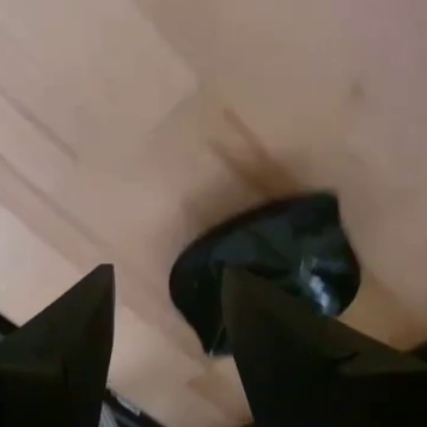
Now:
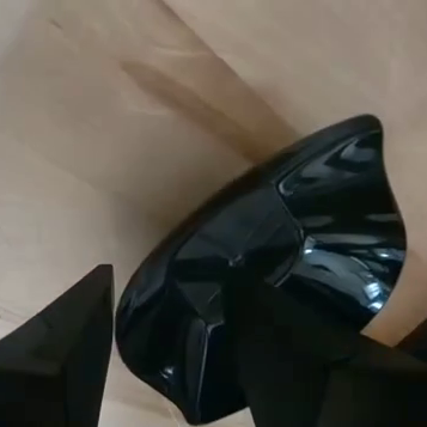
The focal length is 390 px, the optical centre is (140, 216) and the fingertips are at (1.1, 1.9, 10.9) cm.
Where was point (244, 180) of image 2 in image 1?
[257, 211]
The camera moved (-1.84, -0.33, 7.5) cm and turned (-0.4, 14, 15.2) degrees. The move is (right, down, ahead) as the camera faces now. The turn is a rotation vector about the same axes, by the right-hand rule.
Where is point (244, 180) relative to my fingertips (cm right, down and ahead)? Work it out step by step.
Match in image 1: (257, 211)
Lens distortion: small
Corrected for the turn = (257, 211) rotated by (0.4, -14, -15.2) degrees = (154, 192)
Disparity in x = 154 - 244 = -90 px
Pixels from centre = 154 - 140 = 14 px
Depth = (focal length × move right - pixels from centre × move ahead) / disparity = (390 × (-1.84) - 14 × 7.5) / (-90) = (-717.6 - 105) / (-90) = -822.6 / (-90) = 9.1 cm
Right of the camera = (x - centre x) × depth / focal length = (244 - 140) × 9.1 / 390 = 2.4 cm
Down from the camera = (y - centre y) × depth / focal length = (180 - 216) × 9.1 / 390 = -0.8 cm
From the fingertips = (right, down, depth) - fingertips = (2.4, -0.8, 9.1) - (1.1, 1.9, 10.9) = (1.3, -2.7, -1.8) cm
Between the fingers? no
